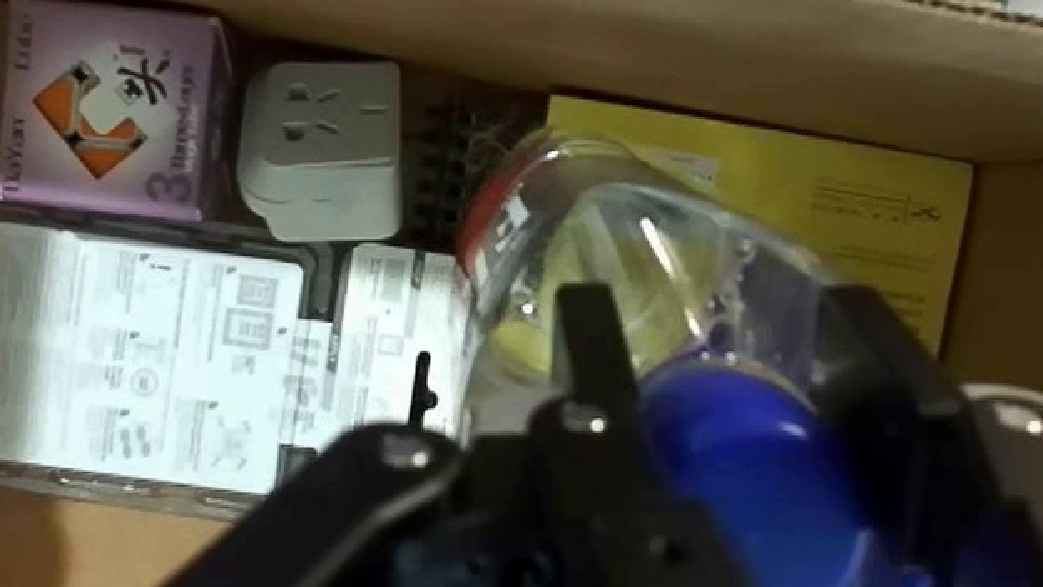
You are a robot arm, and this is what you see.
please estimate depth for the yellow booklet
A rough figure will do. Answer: 394 millimeters
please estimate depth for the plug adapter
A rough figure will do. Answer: 376 millimeters
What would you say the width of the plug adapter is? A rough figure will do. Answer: 50 millimeters
